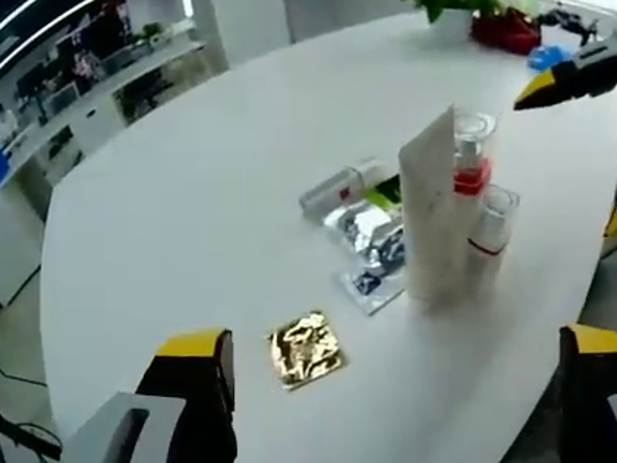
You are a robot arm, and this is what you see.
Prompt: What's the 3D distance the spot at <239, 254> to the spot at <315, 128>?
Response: The distance is about 28.5 centimetres.

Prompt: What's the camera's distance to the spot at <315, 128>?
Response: It's about 54.2 centimetres away.

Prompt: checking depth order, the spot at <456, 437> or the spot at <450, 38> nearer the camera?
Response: That would be the spot at <456, 437>.

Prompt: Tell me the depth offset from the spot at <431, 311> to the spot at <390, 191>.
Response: It's 11.1 centimetres farther away.

